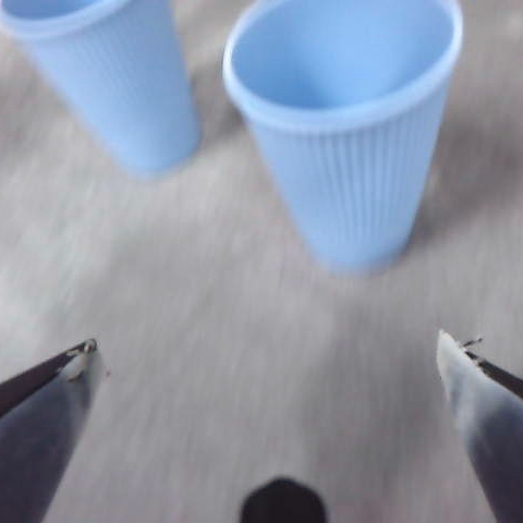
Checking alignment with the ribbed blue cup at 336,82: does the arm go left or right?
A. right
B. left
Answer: A. right
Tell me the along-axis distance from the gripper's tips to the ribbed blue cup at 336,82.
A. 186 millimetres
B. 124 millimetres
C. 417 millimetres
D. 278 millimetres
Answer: B. 124 millimetres
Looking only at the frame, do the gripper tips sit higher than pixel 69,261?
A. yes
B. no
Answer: B. no
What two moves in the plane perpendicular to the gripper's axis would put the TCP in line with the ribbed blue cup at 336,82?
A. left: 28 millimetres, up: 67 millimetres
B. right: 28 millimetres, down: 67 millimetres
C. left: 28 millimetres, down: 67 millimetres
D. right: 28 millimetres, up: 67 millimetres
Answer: D. right: 28 millimetres, up: 67 millimetres
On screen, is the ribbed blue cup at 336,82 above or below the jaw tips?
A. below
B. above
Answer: B. above
